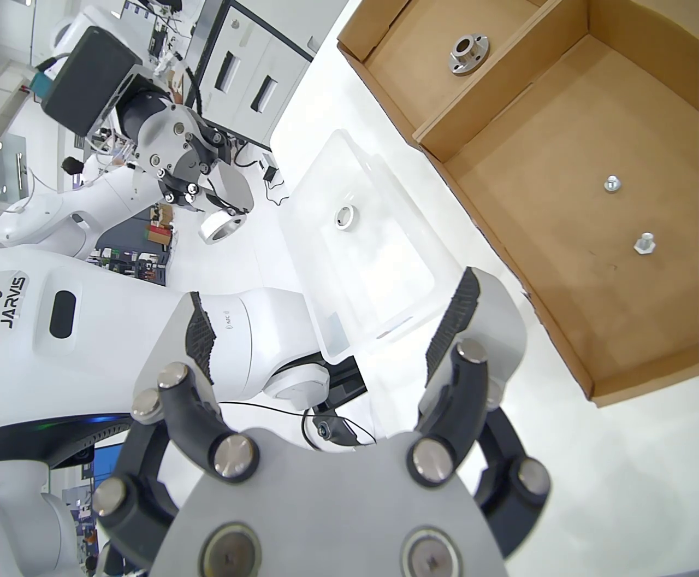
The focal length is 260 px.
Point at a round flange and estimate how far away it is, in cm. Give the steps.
Location: (468, 55)
Endpoints: (455, 75), (481, 33)
Size in the image = sqrt((481 - 455)^2 + (75 - 33)^2) = 49 px
Actual size ≈ 6.1 cm
Depth = focal length * actual size / size in the image = 260 * 6.1 / 49 = 32.4 cm
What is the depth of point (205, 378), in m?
0.084
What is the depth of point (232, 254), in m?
2.629
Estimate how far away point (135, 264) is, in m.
3.815
